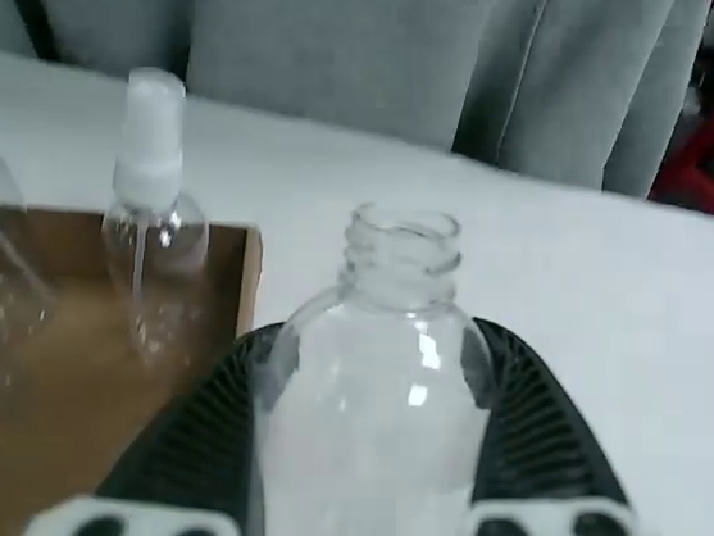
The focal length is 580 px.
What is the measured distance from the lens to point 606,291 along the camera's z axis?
1.475ft

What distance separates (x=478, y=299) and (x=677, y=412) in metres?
0.156

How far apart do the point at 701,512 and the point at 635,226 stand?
247mm

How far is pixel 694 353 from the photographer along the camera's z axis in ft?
1.406

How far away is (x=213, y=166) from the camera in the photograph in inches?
17.97

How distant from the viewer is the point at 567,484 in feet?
0.276

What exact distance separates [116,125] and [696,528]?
49.3cm

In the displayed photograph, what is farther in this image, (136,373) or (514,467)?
(136,373)

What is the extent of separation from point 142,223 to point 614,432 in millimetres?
309

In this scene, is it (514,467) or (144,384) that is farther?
(144,384)

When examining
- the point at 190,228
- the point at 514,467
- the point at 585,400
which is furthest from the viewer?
the point at 585,400

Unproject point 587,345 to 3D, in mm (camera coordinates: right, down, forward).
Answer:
(167, 56, 409)

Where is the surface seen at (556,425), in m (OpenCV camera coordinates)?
(0.034, 0.027, 0.096)

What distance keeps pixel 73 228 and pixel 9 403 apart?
98 mm

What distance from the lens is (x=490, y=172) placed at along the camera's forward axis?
1.662 ft

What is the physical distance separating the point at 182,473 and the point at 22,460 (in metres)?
0.240

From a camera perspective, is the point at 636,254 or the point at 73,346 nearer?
the point at 73,346

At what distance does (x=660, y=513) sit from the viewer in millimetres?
336

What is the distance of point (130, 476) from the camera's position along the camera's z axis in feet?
0.288

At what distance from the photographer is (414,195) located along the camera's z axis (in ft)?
1.555

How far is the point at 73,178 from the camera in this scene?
0.418 metres

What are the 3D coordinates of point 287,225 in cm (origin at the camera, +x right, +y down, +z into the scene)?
(-5.1, -3.2, 43.1)

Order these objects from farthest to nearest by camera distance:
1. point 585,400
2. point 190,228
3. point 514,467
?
point 585,400 → point 190,228 → point 514,467
